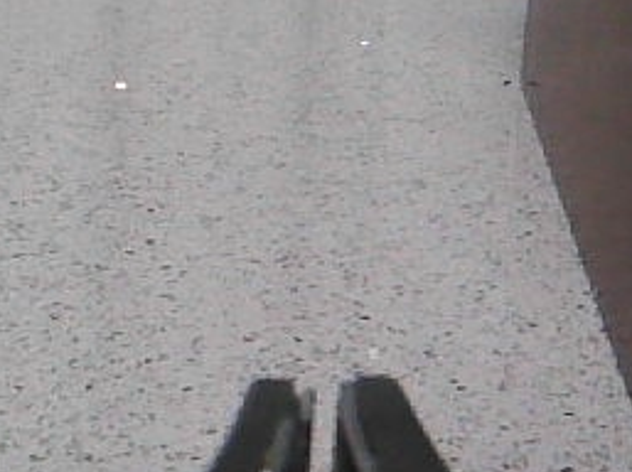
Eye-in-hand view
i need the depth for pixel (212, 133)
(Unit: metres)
The depth is 0.450 metres.
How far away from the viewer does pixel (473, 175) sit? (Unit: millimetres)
I'd estimate 420 millimetres.
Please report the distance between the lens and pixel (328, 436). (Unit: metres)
The depth is 0.103 metres.
